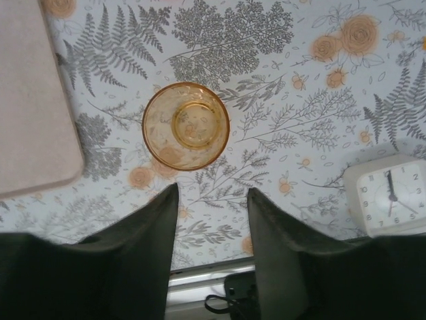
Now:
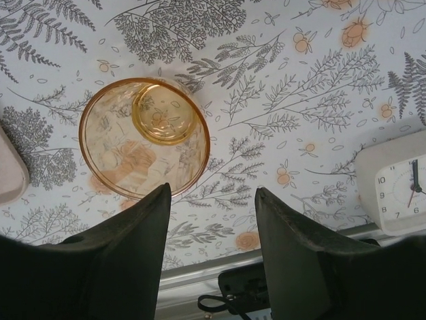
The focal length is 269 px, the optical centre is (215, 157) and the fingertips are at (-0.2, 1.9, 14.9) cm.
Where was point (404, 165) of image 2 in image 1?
[381, 177]
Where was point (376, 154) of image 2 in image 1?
[358, 168]
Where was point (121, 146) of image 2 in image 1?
[159, 148]
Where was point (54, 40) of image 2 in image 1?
[126, 70]
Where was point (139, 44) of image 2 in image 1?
[183, 76]
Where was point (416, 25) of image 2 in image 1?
[379, 76]
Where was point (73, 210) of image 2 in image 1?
[110, 201]
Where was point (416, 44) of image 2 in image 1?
[382, 89]
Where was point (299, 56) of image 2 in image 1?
[296, 91]
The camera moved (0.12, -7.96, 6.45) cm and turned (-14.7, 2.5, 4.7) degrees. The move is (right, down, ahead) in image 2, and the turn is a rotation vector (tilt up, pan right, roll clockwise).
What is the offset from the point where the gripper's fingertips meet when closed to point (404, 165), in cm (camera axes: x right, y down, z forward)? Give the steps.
Match in image 1: (381, 177)
Lens distortion: small
Without the rotation = (381, 177) rotated by (14.7, -2.5, -4.7) degrees = (367, 95)
Shift in y = 95 - 165 = -70 px
Pixels from centre = 95 - 157 = -62 px
Depth = (focal length · move down - pixels from centre · move ahead) / shift = (269 · (-7.96) - (-62) · 6.45) / (-70) = (-2141.24 - (-399.9)) / (-70) = -1741.34 / (-70) = 24.9 cm
Right of the camera ≈ 17.7 cm
Down from the camera ≈ 0.8 cm
From the fingertips = (right, down, depth) - fingertips = (17.7, 0.8, 24.9) - (-0.2, 1.9, 14.9) = (17.9, -1.1, 10.0) cm
Between the fingers? no
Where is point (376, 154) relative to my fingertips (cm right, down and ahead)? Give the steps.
Match in image 1: (358, 168)
Lens distortion: small
Without the rotation = (358, 168) rotated by (14.7, -2.5, -4.7) degrees = (345, 87)
Shift in y = 87 - 154 = -67 px
Pixels from centre = 87 - 157 = -70 px
Depth = (focal length · move down - pixels from centre · move ahead) / shift = (269 · (-7.96) - (-70) · 6.45) / (-67) = (-2141.24 - (-451.5)) / (-67) = -1689.74 / (-67) = 25.2 cm
Right of the camera ≈ 15.3 cm
Down from the camera ≈ -0.3 cm
From the fingertips = (right, down, depth) - fingertips = (15.3, -0.3, 25.2) - (-0.2, 1.9, 14.9) = (15.5, -2.2, 10.3) cm
Between the fingers? no
